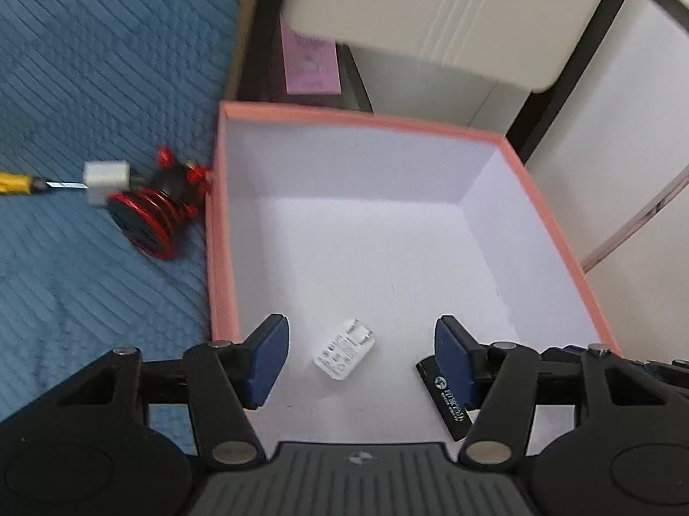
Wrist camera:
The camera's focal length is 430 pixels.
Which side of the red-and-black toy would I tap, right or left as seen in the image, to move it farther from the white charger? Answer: right
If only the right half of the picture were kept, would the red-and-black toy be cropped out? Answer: yes
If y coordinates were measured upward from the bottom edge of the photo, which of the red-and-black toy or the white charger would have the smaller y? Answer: the white charger
